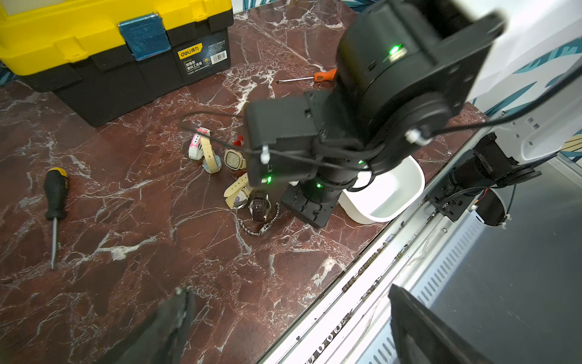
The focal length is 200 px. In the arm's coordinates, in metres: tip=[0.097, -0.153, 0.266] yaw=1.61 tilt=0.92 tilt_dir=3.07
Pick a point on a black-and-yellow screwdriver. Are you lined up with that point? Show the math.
Black-and-yellow screwdriver: pixel (55, 201)
Going straight down, the gripper lands at: (267, 288)
Error right in the picture ≈ -0.350 m
Error up in the picture ≈ 0.121 m
Picture right, in the arm's axes = (cos(yaw), sin(yaw)) = (cos(1.61), sin(1.61)) = (-0.039, 0.999)
Picture up, in the arm's axes = (-sin(yaw), cos(yaw)) = (-0.999, -0.039)
Move = error right × picture right + error up × picture up = -0.350 × (-0.039, 0.999) + 0.121 × (-0.999, -0.039) = (-0.107, -0.354) m
Target = tip + move = (0.097, -0.153) + (-0.107, -0.354) = (-0.010, -0.507) m
Length of the move = √((-0.107)² + (-0.354)²) = 0.370 m
Lined up (within 0.02 m)? 0.370 ≥ 0.02, so no
